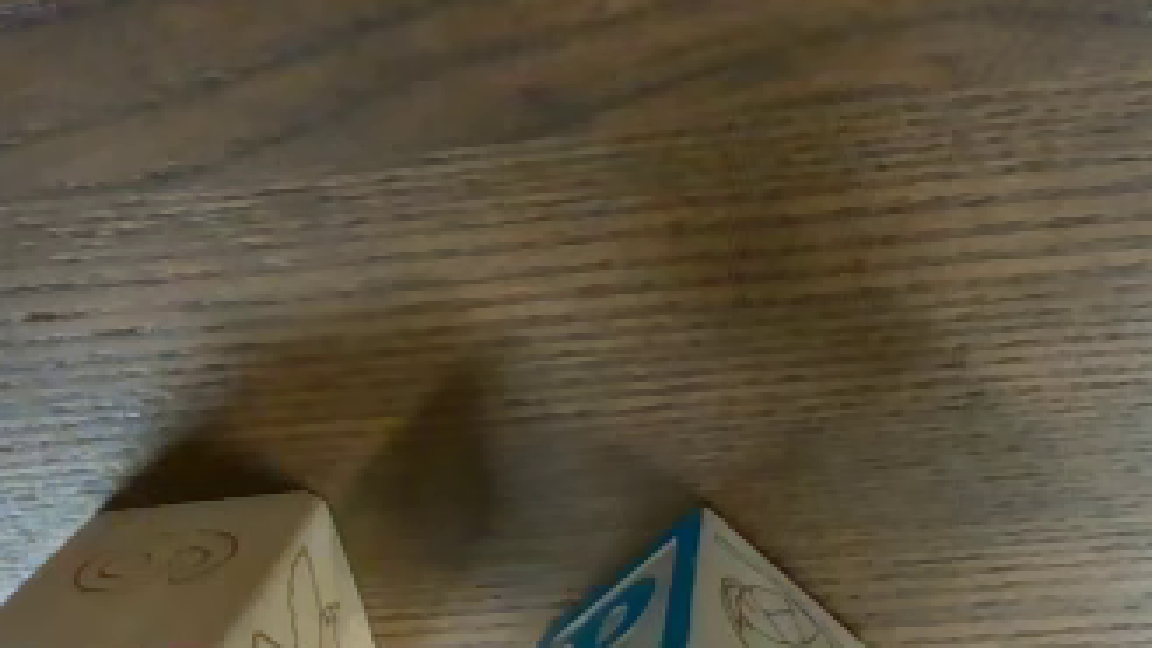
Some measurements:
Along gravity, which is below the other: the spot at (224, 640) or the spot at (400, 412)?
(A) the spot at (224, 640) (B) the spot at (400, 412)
(B) the spot at (400, 412)
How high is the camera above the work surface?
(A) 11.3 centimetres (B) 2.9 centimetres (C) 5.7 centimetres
(A) 11.3 centimetres
